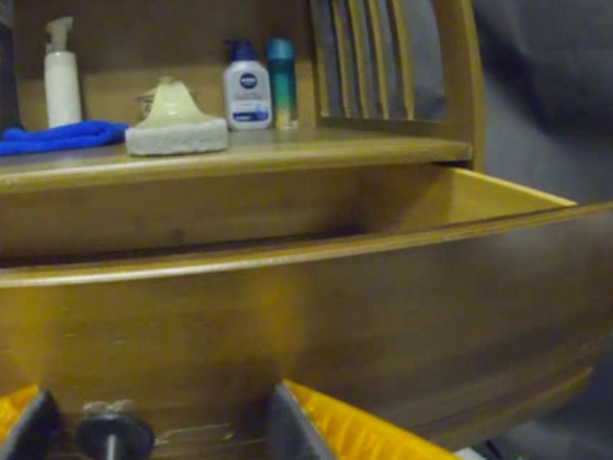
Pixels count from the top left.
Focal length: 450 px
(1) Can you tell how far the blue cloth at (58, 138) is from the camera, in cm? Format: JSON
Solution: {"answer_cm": 41.2}
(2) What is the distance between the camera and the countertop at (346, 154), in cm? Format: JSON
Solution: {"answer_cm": 29.8}
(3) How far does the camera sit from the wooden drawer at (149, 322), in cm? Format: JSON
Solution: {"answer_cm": 12.9}
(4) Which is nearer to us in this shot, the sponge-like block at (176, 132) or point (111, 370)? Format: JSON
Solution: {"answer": "point (111, 370)"}
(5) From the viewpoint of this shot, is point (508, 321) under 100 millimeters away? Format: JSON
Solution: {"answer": false}
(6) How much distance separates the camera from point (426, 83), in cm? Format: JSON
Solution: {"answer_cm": 96.0}
